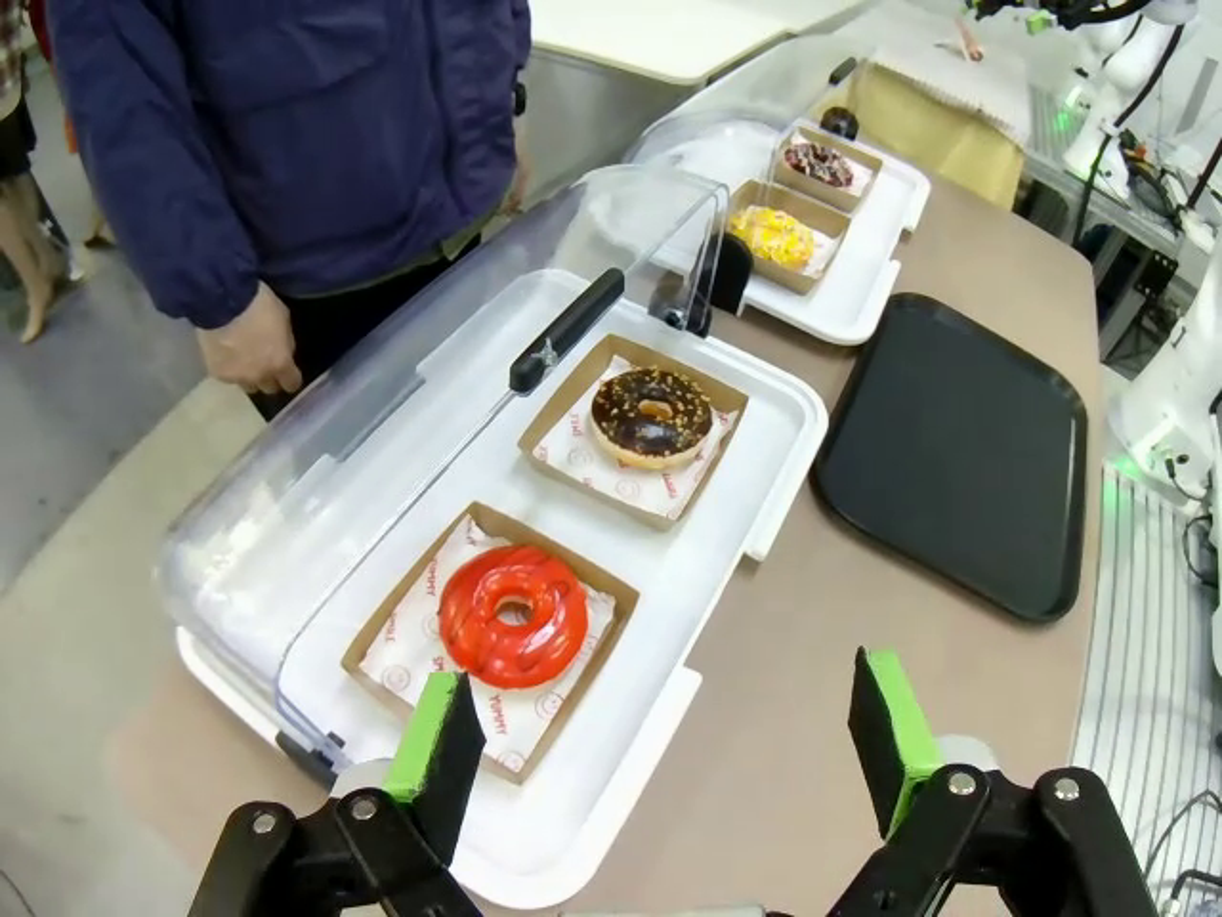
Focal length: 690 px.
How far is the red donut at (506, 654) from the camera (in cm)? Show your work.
Actual size: about 8.9 cm
Edge pixels: (440, 618), (587, 618)
Size in pixels = 587 - 440 = 147 px
Distance from the camera = focal length * actual size / size in pixels = 690 * 8.9 / 147 = 41.8 cm
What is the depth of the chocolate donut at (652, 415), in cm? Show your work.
Actual size: about 9.0 cm
Edge pixels: (592, 419), (711, 419)
Size in pixels = 711 - 592 = 119 px
Distance from the camera = focal length * actual size / size in pixels = 690 * 9.0 / 119 = 52.2 cm
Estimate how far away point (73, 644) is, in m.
1.163
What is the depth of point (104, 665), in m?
1.152
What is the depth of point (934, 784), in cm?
8.8
